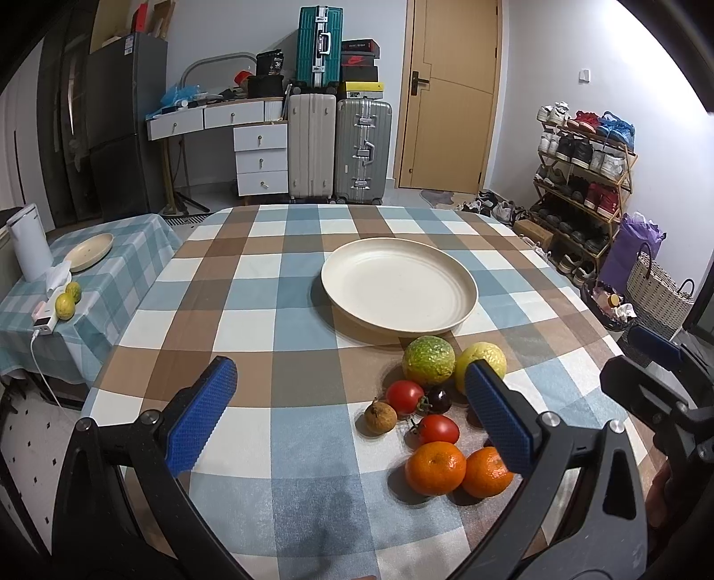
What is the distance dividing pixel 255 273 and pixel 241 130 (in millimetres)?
1509

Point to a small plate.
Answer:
(88, 252)

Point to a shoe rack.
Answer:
(580, 177)

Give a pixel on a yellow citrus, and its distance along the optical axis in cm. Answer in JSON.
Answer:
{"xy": [488, 352], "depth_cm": 21.3}

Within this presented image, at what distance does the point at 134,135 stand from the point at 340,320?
197.4cm

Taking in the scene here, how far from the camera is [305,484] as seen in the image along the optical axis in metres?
0.156

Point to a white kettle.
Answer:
[28, 246]

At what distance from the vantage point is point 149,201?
1.532 meters

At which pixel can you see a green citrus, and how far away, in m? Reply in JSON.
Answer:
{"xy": [427, 360], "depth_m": 0.210}

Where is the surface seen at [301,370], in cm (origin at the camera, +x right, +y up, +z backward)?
(-4.5, -8.6, -24.5)

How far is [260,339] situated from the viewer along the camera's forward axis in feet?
0.893

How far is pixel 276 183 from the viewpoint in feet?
5.564

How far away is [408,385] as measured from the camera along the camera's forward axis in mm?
207

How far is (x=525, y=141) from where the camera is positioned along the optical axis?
1.758 meters

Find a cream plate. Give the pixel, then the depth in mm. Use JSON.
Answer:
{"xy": [397, 287], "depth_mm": 354}

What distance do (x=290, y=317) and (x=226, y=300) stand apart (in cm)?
9.1

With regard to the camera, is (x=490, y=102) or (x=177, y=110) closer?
(x=177, y=110)

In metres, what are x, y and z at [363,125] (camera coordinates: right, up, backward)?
(0.081, 0.961, -1.519)

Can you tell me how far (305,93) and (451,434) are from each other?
6.006 ft

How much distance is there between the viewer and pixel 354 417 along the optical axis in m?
0.208

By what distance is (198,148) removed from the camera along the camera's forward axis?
5.865ft

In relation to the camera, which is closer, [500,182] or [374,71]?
[374,71]

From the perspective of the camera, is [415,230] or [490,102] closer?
[415,230]
